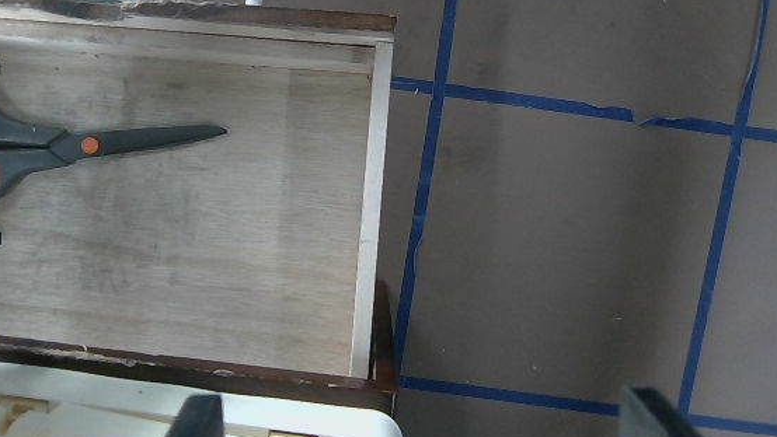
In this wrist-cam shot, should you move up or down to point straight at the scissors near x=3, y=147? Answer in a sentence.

To be aimed dead at the scissors near x=3, y=147, I should move in my camera view up.

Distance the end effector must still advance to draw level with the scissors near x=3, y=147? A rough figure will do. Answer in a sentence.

Depth-wise, along the approach, the scissors near x=3, y=147 lie in front of the fingers by 22 cm.

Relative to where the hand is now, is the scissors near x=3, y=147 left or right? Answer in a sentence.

To grasp the scissors near x=3, y=147, the jaws have to slide left.

